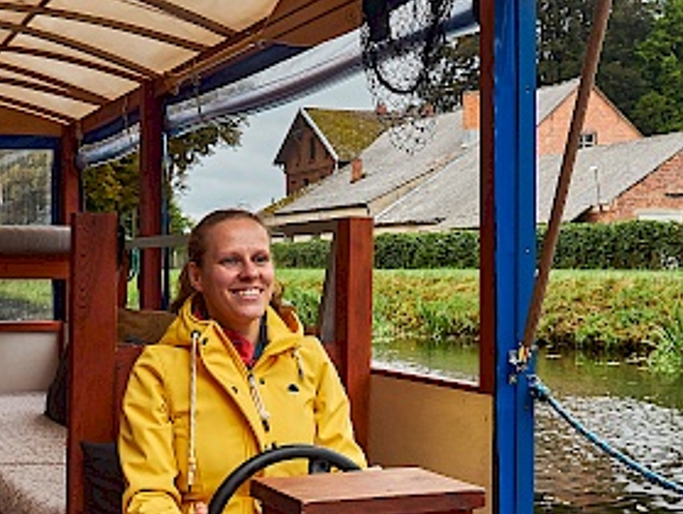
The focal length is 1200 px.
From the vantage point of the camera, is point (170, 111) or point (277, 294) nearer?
point (277, 294)

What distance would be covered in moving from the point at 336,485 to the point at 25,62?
4.73m

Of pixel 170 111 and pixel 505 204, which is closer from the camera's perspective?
pixel 505 204

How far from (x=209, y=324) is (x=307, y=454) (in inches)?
29.7

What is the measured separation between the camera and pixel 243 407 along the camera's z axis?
2.67 meters

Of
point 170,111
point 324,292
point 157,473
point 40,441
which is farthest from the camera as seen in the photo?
point 170,111

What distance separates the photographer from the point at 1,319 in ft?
24.7

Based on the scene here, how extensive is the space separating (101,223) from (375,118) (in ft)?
4.33

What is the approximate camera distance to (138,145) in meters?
6.49

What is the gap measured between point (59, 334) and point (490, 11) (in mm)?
4668

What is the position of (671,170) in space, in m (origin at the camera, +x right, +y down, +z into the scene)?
(6.48, -1.69, 24.26)

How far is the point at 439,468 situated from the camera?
11.0 feet

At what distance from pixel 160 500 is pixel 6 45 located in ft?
11.7

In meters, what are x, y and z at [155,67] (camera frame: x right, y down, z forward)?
(-0.90, -0.91, 5.83)

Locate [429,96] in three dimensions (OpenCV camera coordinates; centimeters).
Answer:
(27, -50, 382)

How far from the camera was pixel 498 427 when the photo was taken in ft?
10.2

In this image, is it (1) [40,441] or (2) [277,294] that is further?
(1) [40,441]

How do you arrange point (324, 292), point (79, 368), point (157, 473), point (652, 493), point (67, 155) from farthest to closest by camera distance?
point (652, 493), point (67, 155), point (324, 292), point (79, 368), point (157, 473)

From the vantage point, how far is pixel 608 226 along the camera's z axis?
2261 centimetres

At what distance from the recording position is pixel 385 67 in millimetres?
3935

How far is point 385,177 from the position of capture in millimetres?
7656

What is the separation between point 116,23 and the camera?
4995 millimetres

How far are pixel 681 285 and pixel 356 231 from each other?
17.2 m
